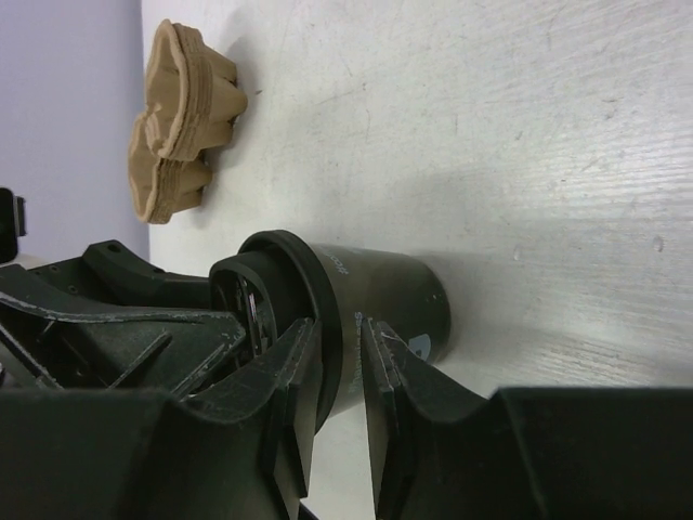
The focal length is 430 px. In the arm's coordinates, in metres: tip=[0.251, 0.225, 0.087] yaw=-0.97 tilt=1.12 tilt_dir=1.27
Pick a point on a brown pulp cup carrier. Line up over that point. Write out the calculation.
Brown pulp cup carrier: pixel (193, 100)
Going straight down, the gripper lands at: (483, 288)
Error right in the picture: about -0.239 m
Error up in the picture: about 0.130 m
Picture right, in the arm's axes = (cos(yaw), sin(yaw)) = (cos(-0.97), sin(-0.97)) = (0.565, -0.825)
Picture up, in the arm's axes = (-sin(yaw), cos(yaw)) = (0.825, 0.565)
Move = error right * picture right + error up * picture up = -0.239 * (0.565, -0.825) + 0.130 * (0.825, 0.565) = (-0.028, 0.271) m
Goal = tip + move = (0.251, 0.225) + (-0.028, 0.271) = (0.223, 0.496) m
Distance to move = sqrt((-0.028)^2 + 0.271^2) = 0.272 m
Lined up already (within 0.02 m)? 0.272 >= 0.02, so no
